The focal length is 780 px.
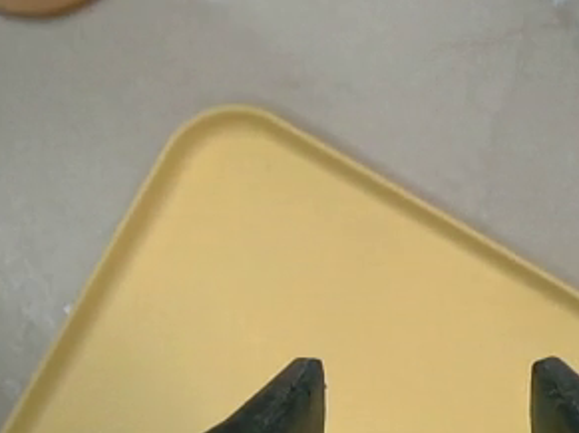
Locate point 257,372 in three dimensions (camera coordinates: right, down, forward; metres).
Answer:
(-0.013, 0.069, 0.348)

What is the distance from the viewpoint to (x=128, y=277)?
1.187ft

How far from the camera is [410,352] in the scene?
13.22 inches

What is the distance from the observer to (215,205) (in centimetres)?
35.7

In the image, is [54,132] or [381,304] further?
[54,132]

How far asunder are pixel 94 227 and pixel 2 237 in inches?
1.65

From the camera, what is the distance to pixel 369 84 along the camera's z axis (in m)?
0.352

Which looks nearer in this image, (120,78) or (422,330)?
(422,330)

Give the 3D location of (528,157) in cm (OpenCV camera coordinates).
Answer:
(10.5, -2.6, 33.6)

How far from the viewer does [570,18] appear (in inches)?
13.32

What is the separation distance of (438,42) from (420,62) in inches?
0.47

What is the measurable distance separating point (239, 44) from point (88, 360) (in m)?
0.155

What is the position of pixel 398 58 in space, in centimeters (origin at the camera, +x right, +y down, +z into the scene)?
(4.9, -7.0, 35.1)

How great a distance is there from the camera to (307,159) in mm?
351

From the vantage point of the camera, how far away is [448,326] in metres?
0.334

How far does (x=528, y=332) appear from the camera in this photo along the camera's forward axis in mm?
327

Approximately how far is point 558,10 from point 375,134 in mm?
98

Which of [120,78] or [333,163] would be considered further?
[120,78]

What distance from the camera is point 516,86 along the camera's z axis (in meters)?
0.340

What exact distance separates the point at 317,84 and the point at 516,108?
0.089 meters

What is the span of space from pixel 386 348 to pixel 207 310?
0.081 m

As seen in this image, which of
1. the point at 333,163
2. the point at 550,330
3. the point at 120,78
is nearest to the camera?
the point at 550,330

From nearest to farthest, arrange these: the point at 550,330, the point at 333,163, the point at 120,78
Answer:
the point at 550,330 < the point at 333,163 < the point at 120,78
